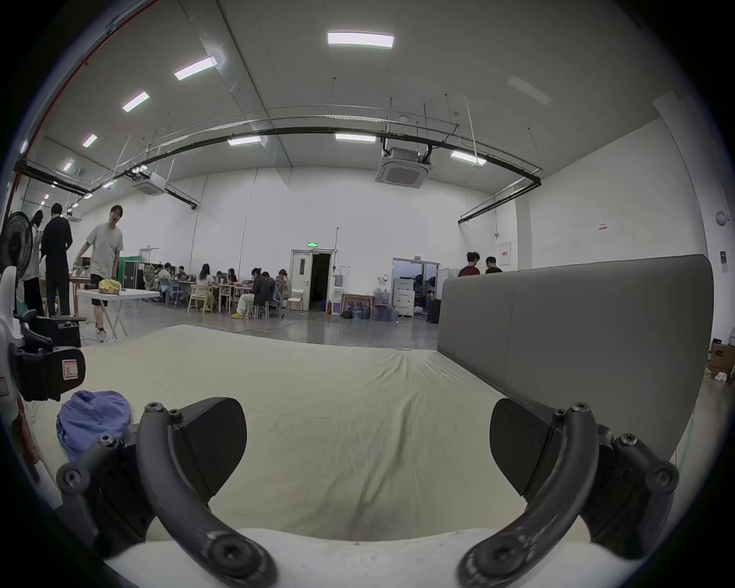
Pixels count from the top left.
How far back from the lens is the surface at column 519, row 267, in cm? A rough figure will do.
637 centimetres

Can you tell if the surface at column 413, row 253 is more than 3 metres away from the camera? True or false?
True

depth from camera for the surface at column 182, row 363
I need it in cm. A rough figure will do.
70 centimetres

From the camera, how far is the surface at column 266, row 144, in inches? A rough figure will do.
185 inches

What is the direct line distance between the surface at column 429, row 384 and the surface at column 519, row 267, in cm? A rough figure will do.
758 centimetres

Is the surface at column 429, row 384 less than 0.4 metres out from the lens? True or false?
False

